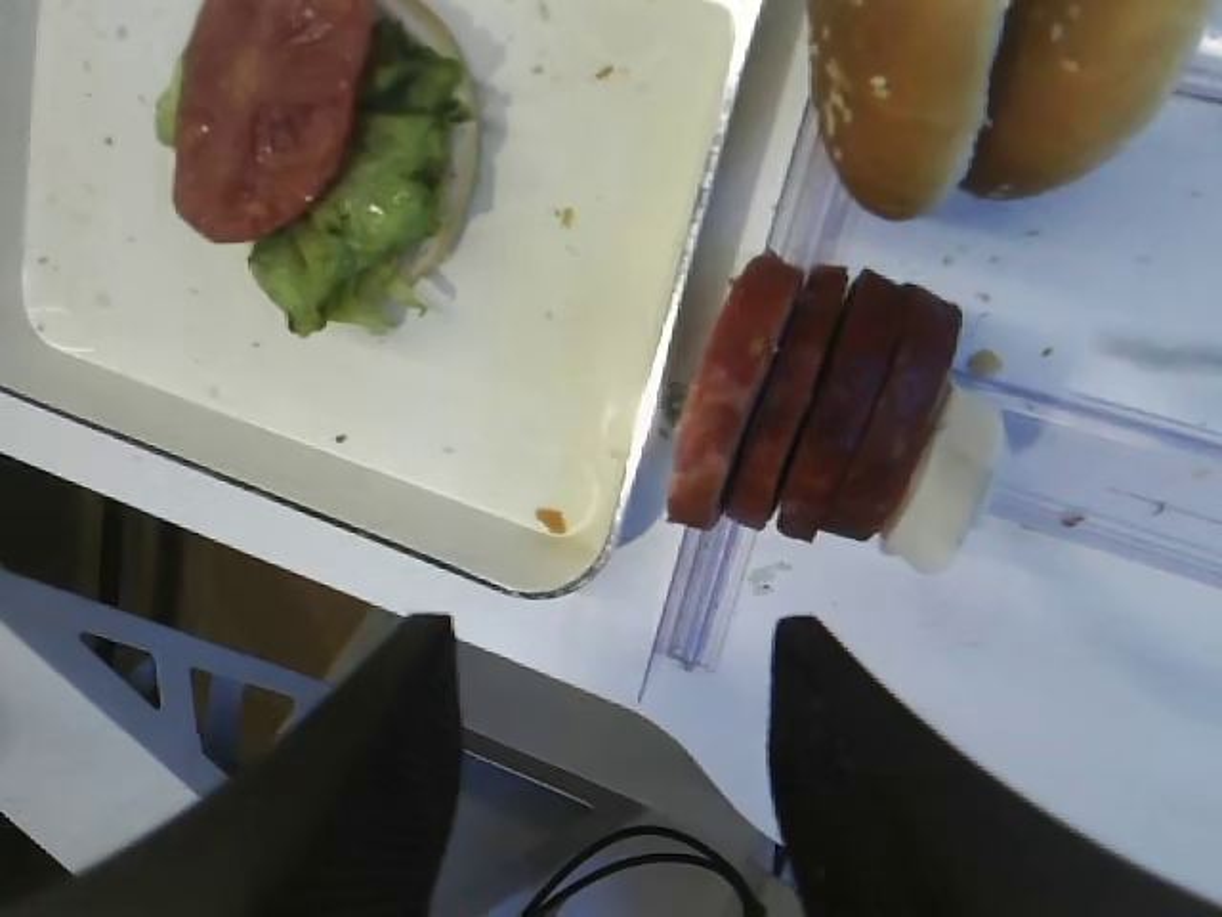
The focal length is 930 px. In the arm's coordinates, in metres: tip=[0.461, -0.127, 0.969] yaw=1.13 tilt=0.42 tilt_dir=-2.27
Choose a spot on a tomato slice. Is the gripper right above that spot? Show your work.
Tomato slice: pixel (270, 65)
Spot straight below the gripper: (783, 477)
Gap right in the picture ~ -0.148 m
Gap up in the picture ~ 0.088 m
Picture right, in the arm's axes = (cos(yaw), sin(yaw)) = (cos(1.13), sin(1.13)) = (0.427, 0.904)
Picture up, in the arm's axes = (-sin(yaw), cos(yaw)) = (-0.904, 0.427)
Move = gap right * picture right + gap up * picture up = -0.148 * (0.427, 0.904) + 0.088 * (-0.904, 0.427) = (-0.143, -0.096) m
Goal = tip + move = (0.461, -0.127) + (-0.143, -0.096) = (0.318, -0.223) m
Length of the move = sqrt((-0.143)**2 + (-0.096)**2) = 0.172 m
Lined up (within 0.02 m)? 0.172 >= 0.02, so no
